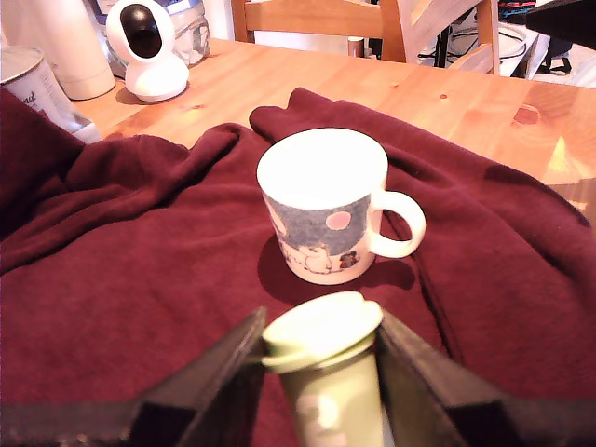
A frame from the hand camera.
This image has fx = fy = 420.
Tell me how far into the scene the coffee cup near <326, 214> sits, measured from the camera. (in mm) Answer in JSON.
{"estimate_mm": 243}
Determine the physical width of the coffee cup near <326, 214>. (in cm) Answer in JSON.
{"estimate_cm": 7.7}
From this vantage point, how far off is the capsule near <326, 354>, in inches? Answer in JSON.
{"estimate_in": 4.0}
